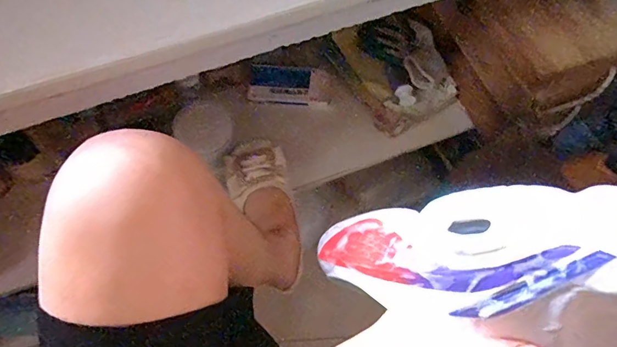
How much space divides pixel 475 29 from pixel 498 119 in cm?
16.3

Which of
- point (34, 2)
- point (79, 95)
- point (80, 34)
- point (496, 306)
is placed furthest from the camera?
point (80, 34)

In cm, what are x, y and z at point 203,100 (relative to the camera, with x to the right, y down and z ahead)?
(-17.7, -12.2, 72.6)

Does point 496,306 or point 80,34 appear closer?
point 496,306

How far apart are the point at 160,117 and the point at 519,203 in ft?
1.968

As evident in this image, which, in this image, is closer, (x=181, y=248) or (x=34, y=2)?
(x=181, y=248)

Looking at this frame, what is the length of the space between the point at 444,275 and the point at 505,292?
33mm

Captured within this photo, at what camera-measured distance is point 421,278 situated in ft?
0.844

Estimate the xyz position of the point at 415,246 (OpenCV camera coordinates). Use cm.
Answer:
(6.7, 4.5, 26.8)

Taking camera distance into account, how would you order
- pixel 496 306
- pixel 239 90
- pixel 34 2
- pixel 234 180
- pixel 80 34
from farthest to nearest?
pixel 239 90 → pixel 234 180 → pixel 80 34 → pixel 34 2 → pixel 496 306

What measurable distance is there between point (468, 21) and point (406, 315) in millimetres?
642

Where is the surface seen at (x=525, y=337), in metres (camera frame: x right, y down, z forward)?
(0.119, 0.090, 0.238)

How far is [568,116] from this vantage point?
0.717 meters

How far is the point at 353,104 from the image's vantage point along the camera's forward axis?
81.1 centimetres

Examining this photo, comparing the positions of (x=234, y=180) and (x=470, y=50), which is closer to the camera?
(x=234, y=180)

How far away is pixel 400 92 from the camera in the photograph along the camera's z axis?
77.6cm

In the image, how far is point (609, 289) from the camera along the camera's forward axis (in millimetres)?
189

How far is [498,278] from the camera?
0.735 feet

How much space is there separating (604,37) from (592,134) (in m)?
0.151

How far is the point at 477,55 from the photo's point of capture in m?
0.766

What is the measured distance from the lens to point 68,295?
27.1 cm

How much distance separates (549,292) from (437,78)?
0.638m

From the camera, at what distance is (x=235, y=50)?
377 millimetres
